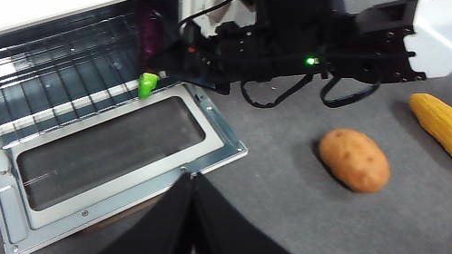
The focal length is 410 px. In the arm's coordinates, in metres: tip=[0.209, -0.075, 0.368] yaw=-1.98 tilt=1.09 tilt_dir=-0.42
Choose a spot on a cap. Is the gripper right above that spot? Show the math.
Cap: pixel (148, 83)
Spot straight below the gripper: below the image
Gap right in the image: about -0.053 m
Gap up in the image: about 0.318 m
Image right, in the arm's axes = (cos(yaw), sin(yaw)) = (cos(-1.98), sin(-1.98)) = (-0.398, -0.917)
Image up, in the arm's axes = (-sin(yaw), cos(yaw)) = (0.917, -0.398)
Move = gap right * image right + gap up * image up = -0.053 * (-0.398, -0.917) + 0.318 * (0.917, -0.398) = (0.313, -0.078) m
Goal = tip + move = (0.209, -0.075) + (0.313, -0.078) = (0.522, -0.153) m
Distance to move = sqrt(0.313^2 + (-0.078)^2) = 0.323 m
Lined up (within 0.02 m)? 0.323 >= 0.02, so no
